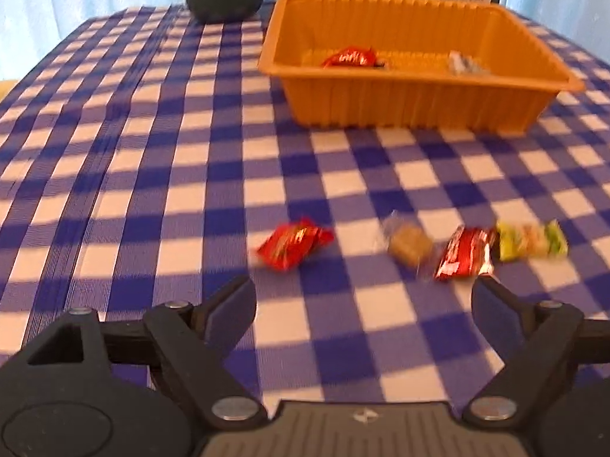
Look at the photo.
To centre the red bar in the photo, should the red bar be slid left or right, as seen from the camera?
Left.
Where would you grab the red bar, its right or left side, to pull it in toward the middle of the image?
Left.
If the yellow-green packet at [529, 241] were pulled directly toward the red candy at [292, 243], would it move to the right or left in the image?
Left.
